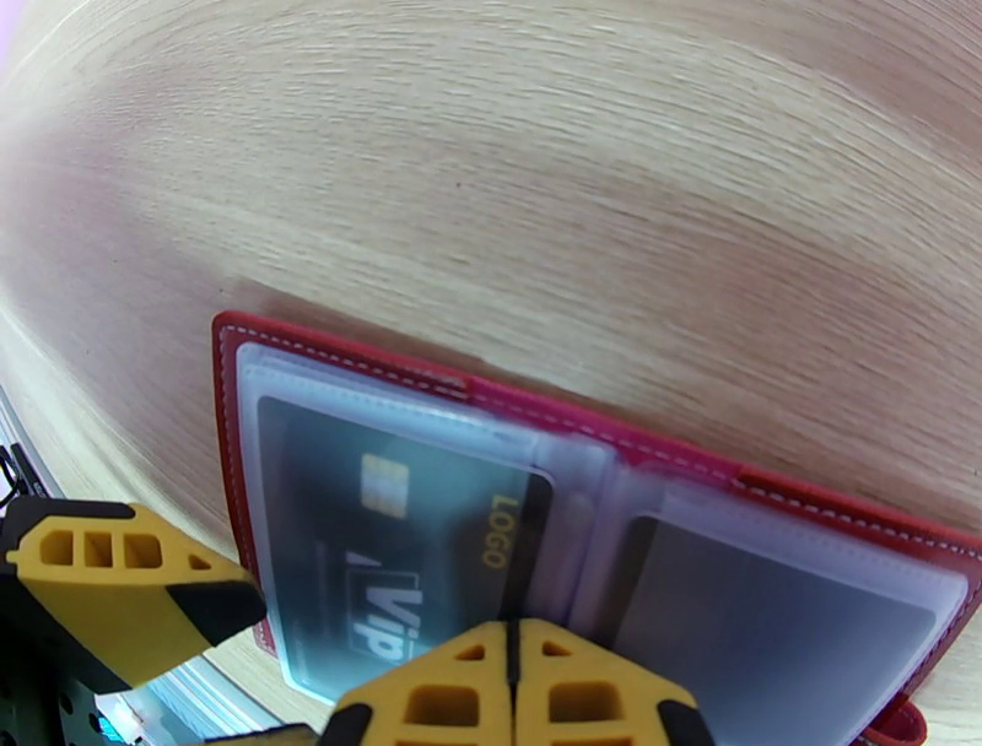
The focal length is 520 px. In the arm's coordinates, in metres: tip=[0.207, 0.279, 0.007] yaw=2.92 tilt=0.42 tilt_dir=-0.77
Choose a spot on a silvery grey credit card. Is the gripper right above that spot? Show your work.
Silvery grey credit card: pixel (393, 540)
Going straight down, the gripper lands at: (530, 628)
Offset right in the picture ≈ -0.023 m
Offset up in the picture ≈ 0.020 m
Picture right, in the arm's axes = (cos(yaw), sin(yaw)) = (cos(2.92), sin(2.92)) = (-0.976, 0.220)
Picture up, in the arm's axes = (-sin(yaw), cos(yaw)) = (-0.220, -0.976)
Move = offset right * picture right + offset up * picture up = -0.023 * (-0.976, 0.220) + 0.020 * (-0.220, -0.976) = (0.018, -0.025) m
Target = tip + move = (0.207, 0.279) + (0.018, -0.025) = (0.225, 0.254) m
Length of the move = sqrt(0.018^2 + (-0.025)^2) = 0.031 m
Lined up (within 0.02 m)? 0.031 >= 0.02, so no
